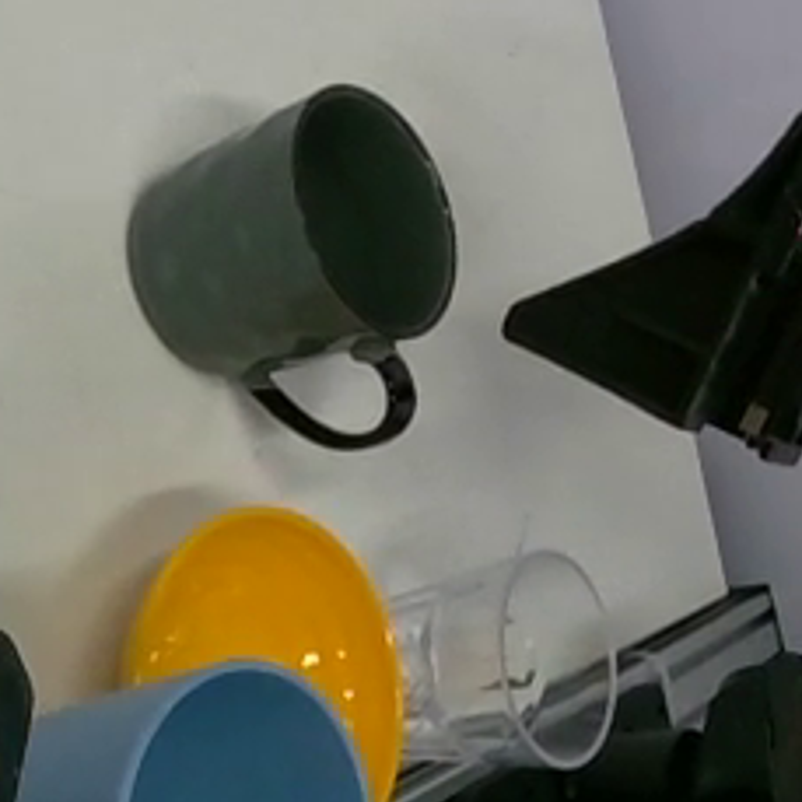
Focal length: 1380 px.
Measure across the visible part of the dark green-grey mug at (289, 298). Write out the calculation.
Actual size: about 11.2 cm
Edge pixels: (179, 356), (449, 215)
Size in pixels = sqrt((449 - 179)^2 + (356 - 215)^2) = 305 px
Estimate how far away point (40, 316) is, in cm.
45.9
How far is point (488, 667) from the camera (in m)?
0.525
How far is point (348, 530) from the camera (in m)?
0.572
